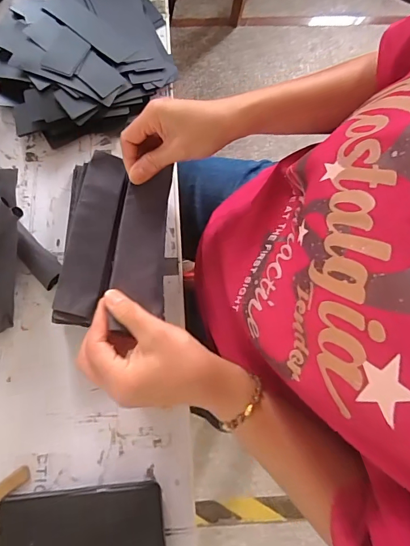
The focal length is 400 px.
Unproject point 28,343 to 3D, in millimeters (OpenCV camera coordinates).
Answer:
(-207, 79, 464)

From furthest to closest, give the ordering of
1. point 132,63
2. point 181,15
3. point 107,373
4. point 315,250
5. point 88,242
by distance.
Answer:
point 181,15 > point 132,63 > point 88,242 > point 107,373 > point 315,250

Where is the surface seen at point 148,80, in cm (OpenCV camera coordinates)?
(-7.7, -26.1, 49.8)

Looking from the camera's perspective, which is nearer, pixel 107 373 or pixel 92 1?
pixel 107 373

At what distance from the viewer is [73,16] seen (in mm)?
479

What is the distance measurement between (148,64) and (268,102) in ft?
0.70

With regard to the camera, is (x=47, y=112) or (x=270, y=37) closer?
(x=47, y=112)

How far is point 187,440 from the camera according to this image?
481 mm

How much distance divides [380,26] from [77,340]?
168.4 cm

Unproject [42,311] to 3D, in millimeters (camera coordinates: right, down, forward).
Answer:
(-195, 44, 471)

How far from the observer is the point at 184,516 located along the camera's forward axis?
0.47 metres

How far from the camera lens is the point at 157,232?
0.40 metres

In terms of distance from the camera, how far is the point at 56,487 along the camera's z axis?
0.45 m

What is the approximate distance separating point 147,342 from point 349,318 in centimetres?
16.0

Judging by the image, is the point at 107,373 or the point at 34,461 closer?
the point at 107,373

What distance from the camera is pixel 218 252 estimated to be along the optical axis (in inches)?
17.11

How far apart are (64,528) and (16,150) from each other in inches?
16.89

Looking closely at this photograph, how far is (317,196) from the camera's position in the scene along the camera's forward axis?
309 millimetres

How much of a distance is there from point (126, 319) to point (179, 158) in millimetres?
165

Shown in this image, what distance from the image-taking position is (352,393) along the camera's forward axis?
0.26m

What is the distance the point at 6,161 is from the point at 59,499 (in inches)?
15.42

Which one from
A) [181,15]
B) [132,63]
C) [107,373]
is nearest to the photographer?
[107,373]

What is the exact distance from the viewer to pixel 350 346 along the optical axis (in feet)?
0.86
